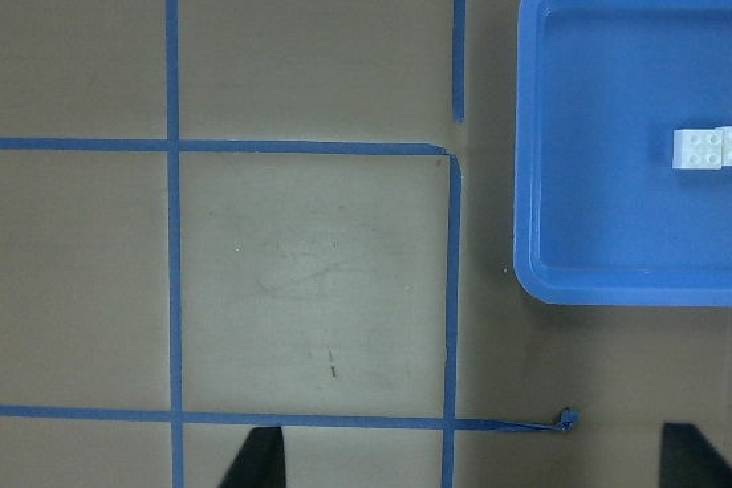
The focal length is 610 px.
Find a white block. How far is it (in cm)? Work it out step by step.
Location: (696, 149)
Edges: (674, 149), (722, 149)
Apparent size = 722 − 674 = 48 px
Actual size ≈ 3.7 cm
Depth = focal length × actual size / apparent size = 610 × 3.7 / 48 = 47.0 cm
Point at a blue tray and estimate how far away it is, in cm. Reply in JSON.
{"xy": [634, 55], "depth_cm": 50.6}
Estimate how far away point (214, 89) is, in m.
0.519
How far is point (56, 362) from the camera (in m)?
0.544
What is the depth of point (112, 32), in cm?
51.6
